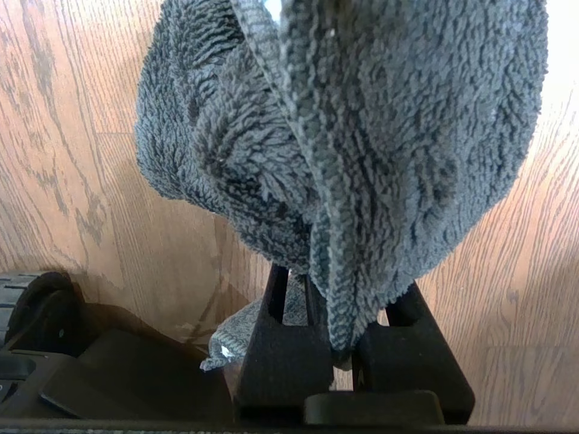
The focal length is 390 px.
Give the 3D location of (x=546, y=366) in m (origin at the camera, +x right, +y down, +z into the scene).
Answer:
(0.391, 0.229, 0.579)

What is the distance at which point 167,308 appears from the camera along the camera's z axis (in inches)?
21.07

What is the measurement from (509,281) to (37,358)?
0.561 meters

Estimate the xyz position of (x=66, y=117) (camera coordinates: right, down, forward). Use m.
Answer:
(-0.251, -0.112, 0.435)

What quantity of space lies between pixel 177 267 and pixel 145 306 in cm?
8.1

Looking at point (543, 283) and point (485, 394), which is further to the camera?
point (485, 394)

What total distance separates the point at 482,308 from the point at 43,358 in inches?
20.91

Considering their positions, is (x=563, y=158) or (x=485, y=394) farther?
(x=485, y=394)

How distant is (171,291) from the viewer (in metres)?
0.524

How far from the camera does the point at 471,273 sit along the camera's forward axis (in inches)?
20.30

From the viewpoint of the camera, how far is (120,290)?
0.524 meters

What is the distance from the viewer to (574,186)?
1.532 feet

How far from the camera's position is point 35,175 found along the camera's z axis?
0.462 metres

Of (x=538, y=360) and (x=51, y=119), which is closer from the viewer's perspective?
(x=51, y=119)

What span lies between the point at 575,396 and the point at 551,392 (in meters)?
0.045

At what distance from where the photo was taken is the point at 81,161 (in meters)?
0.455

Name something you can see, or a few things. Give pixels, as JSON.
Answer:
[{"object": "fluffy dark grey cloth", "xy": [347, 138]}]

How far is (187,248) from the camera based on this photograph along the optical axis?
49.9 cm
